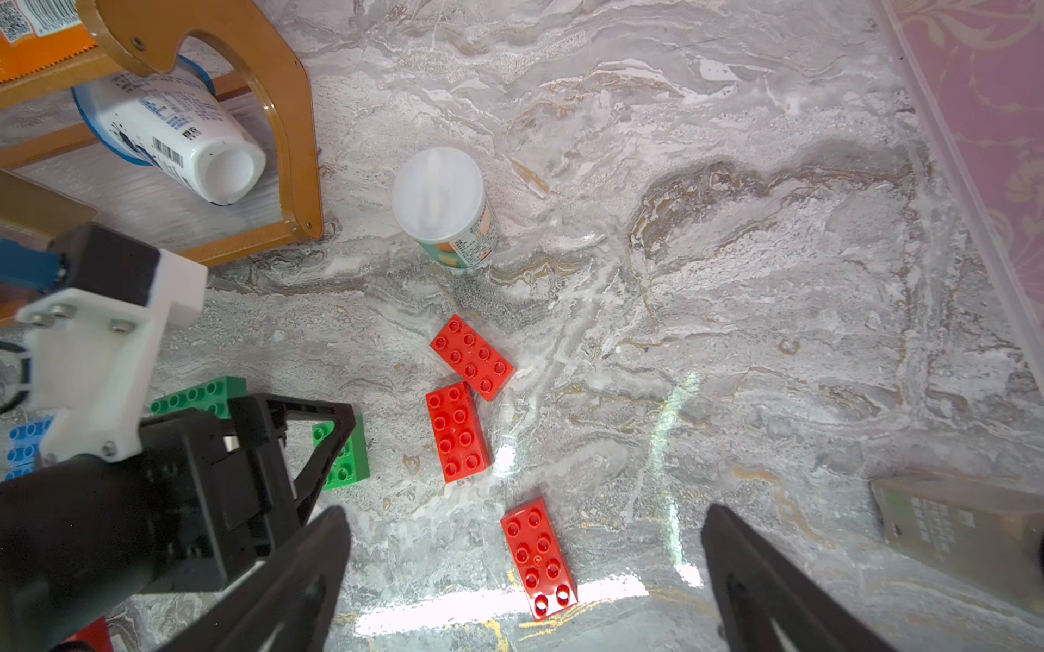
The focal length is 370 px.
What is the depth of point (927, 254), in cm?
27.7
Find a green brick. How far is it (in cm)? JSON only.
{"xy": [349, 469], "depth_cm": 27.9}
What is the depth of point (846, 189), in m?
0.29
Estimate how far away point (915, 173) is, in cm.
29.0
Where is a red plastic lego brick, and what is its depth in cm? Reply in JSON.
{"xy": [541, 566], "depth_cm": 25.1}
